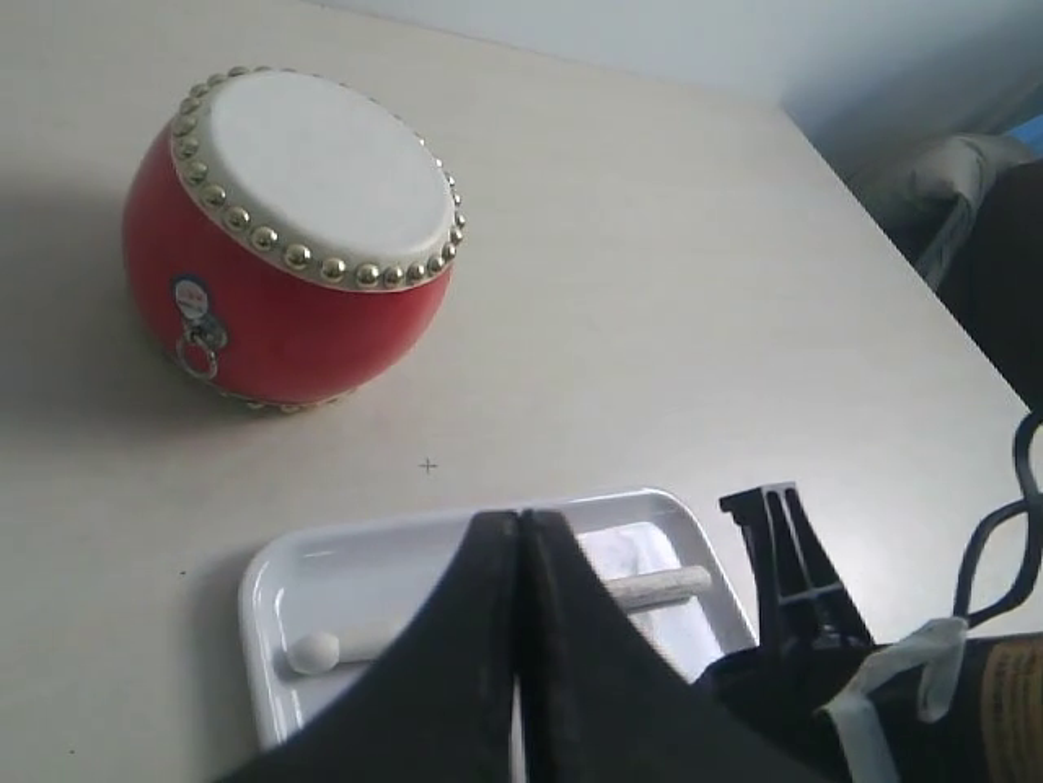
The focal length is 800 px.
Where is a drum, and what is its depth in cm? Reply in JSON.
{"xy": [295, 221], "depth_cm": 29.7}
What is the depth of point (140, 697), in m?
0.276
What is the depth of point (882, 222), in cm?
107.7
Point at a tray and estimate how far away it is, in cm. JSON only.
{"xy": [338, 578], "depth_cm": 33.6}
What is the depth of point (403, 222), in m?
0.330
